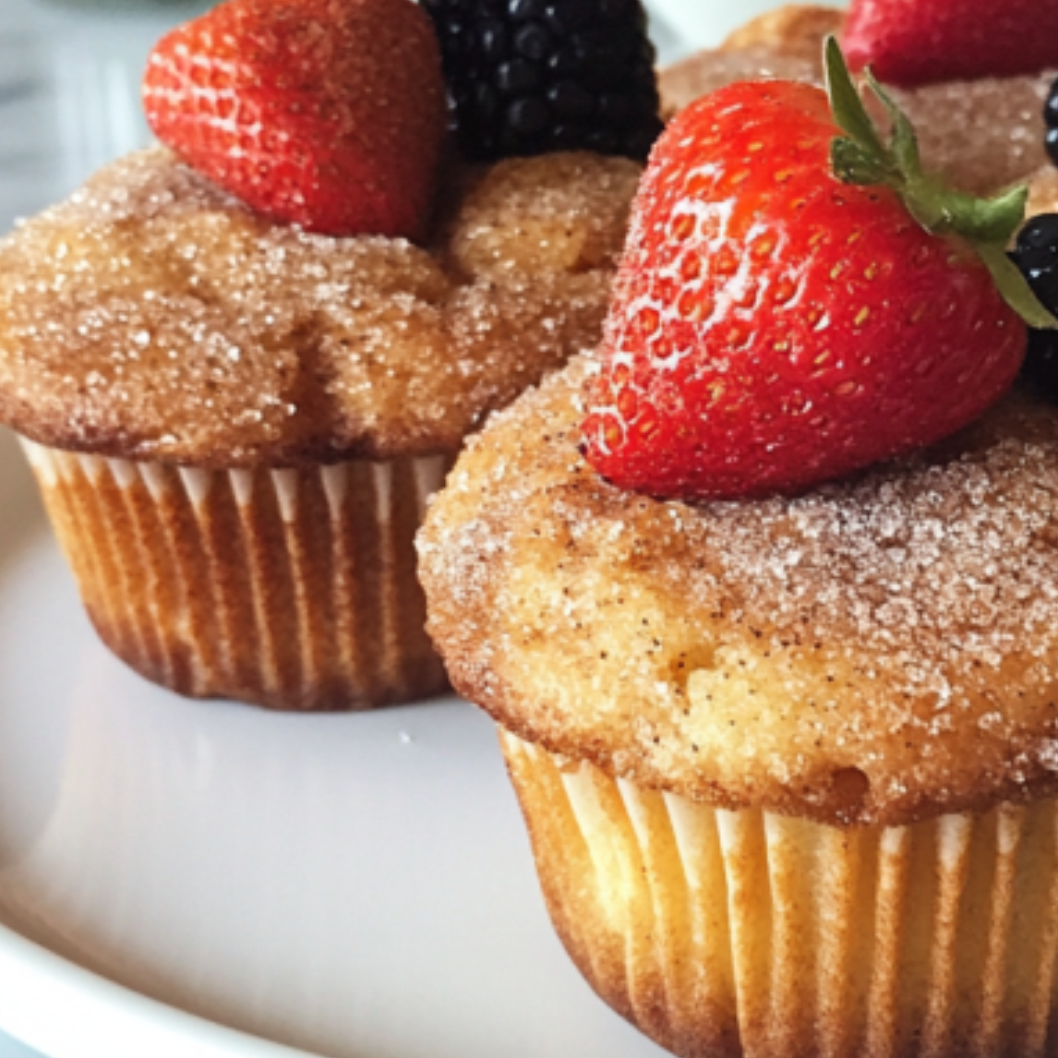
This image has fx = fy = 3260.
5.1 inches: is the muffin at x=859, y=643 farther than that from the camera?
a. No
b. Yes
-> b
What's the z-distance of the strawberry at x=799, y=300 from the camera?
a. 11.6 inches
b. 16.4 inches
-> a
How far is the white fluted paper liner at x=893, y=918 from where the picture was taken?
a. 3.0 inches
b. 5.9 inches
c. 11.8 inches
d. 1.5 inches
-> c
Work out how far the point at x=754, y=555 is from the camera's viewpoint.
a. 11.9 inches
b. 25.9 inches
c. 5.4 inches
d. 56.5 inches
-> a
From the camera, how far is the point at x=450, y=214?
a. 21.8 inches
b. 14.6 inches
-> b
